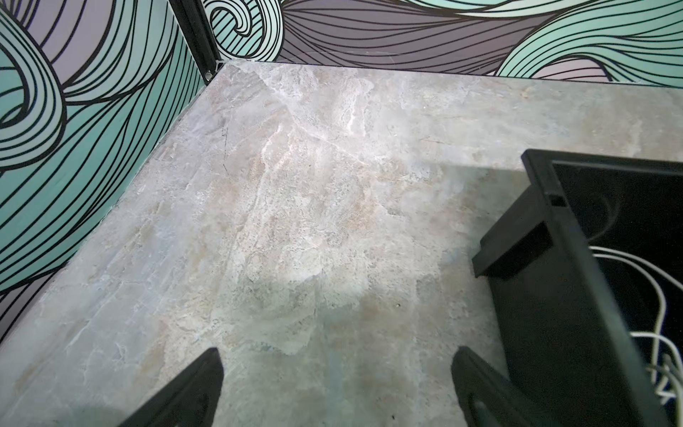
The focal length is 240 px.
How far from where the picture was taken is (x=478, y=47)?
0.340 m

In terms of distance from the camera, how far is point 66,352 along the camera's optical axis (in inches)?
6.09

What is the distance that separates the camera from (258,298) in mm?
172

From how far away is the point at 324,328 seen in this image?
160 millimetres

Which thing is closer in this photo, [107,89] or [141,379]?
[141,379]

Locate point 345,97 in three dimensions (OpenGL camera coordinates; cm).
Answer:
(1.2, 14.5, -30.6)

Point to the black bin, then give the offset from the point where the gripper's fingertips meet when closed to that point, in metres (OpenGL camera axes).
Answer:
(547,295), offset (0.101, 0.017, -0.020)

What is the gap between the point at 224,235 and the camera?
201mm

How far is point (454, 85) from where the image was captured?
12.40 inches

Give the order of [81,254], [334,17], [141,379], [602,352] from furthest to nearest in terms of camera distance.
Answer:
[334,17] > [81,254] > [141,379] > [602,352]

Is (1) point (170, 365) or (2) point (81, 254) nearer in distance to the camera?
(1) point (170, 365)

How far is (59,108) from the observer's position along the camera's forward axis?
0.223 metres

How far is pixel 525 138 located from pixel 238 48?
42.6 centimetres

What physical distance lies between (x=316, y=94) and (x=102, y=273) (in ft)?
0.903

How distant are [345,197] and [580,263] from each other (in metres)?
0.157

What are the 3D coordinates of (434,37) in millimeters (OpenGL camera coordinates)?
(139, 240, -339)

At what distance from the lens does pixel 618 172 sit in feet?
0.407

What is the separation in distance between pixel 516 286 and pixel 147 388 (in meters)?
0.225
